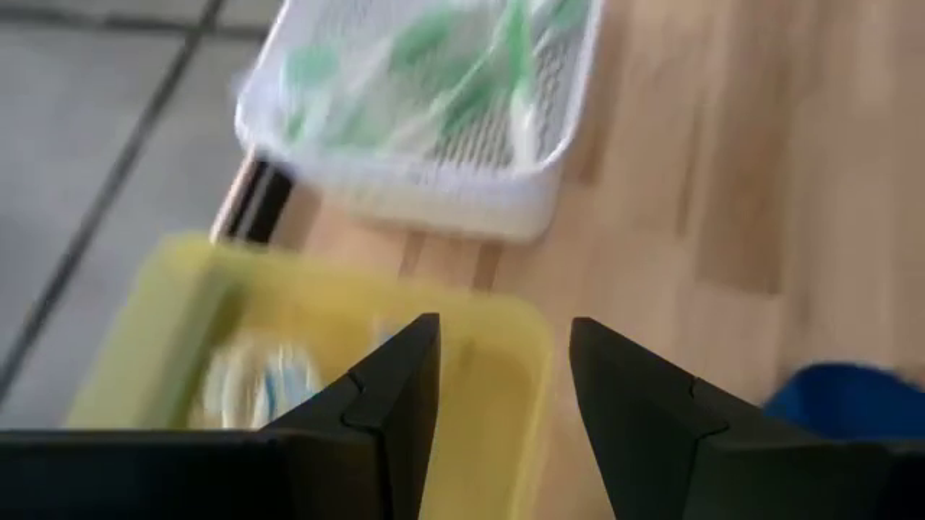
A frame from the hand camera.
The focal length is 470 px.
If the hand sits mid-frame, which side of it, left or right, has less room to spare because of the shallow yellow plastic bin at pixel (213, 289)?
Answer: Left.
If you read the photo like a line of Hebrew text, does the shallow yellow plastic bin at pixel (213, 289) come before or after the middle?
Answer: After.
